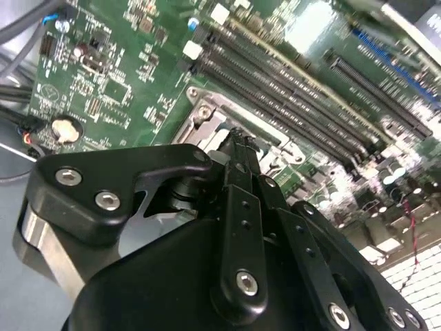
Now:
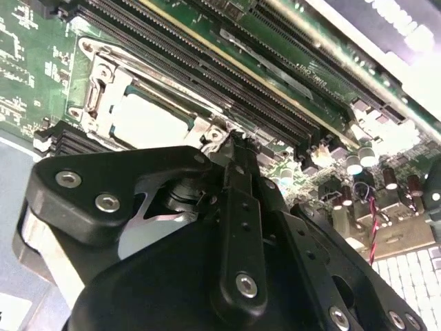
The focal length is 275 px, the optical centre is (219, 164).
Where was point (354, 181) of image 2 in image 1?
[388, 189]
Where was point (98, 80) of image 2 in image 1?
[193, 119]
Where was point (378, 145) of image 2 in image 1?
[404, 159]
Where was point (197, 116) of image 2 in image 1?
[271, 145]
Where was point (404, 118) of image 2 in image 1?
[426, 136]
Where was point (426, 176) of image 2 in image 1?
[437, 182]
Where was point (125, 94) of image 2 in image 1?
[216, 130]
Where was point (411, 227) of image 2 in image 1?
[435, 224]
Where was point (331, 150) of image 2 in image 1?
[377, 163]
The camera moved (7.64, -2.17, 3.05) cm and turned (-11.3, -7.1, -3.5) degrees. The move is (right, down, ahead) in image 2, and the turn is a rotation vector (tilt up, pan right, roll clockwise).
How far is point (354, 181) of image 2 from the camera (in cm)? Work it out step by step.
Same point in image 1: (388, 189)
Lens distortion: small
Corrected for the turn = (388, 189) rotated by (11.3, 7.1, 3.5) degrees = (438, 147)
Shift in x = 438 − 354 = 84 px
Pixels from centre = 438 − 219 = 219 px
Depth = (focal length × move right − pixels from centre × move ahead) ÷ shift = (275 × 7.64 − 219 × 3.05) ÷ 84 = (2101 − 667.95) ÷ 84 = 1433.05 ÷ 84 = 17.1 cm
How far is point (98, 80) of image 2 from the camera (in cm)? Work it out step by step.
Same point in image 1: (193, 119)
Lens distortion: small
Corrected for the turn = (193, 119) rotated by (11.3, 7.1, 3.5) degrees = (231, 60)
Shift in x = 231 − 98 = 133 px
Pixels from centre = 231 − 219 = 12 px
Depth = (focal length × move right − pixels from centre × move ahead) ÷ shift = (275 × 7.64 − 12 × 3.05) ÷ 133 = (2101 − 36.6) ÷ 133 = 2064.4 ÷ 133 = 15.5 cm
